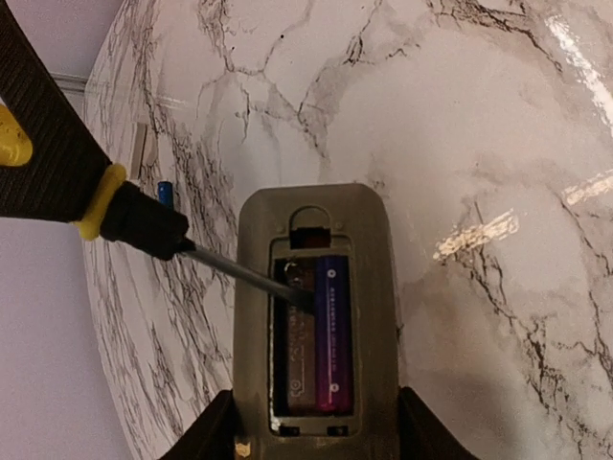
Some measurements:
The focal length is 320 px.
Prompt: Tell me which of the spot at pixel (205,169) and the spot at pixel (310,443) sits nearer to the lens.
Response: the spot at pixel (310,443)

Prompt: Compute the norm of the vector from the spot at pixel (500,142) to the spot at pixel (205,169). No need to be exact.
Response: approximately 16 cm

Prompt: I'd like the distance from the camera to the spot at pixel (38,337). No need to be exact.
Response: approximately 40 cm

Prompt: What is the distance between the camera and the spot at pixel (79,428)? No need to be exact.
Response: approximately 39 cm

